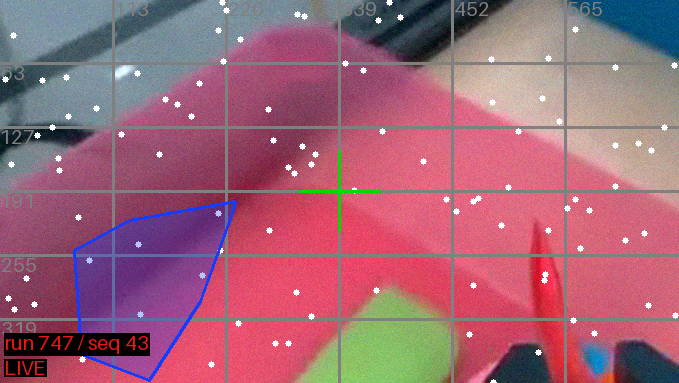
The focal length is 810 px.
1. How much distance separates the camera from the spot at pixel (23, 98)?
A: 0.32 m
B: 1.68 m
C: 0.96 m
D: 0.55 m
B
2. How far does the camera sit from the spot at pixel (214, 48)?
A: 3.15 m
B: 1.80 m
B
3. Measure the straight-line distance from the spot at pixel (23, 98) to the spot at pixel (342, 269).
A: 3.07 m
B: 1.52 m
B
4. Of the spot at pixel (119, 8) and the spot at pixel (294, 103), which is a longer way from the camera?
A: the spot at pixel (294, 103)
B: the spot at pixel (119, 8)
B
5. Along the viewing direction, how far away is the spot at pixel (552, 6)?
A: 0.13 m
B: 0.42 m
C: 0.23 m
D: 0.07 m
B
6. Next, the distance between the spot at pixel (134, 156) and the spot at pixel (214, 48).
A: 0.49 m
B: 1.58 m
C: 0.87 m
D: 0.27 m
B
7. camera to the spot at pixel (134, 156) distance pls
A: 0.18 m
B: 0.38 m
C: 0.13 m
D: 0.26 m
D
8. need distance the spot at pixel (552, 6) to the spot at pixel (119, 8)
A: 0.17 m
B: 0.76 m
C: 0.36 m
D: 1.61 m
D
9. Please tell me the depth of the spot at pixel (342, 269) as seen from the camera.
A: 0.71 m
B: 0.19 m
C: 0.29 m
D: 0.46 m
C
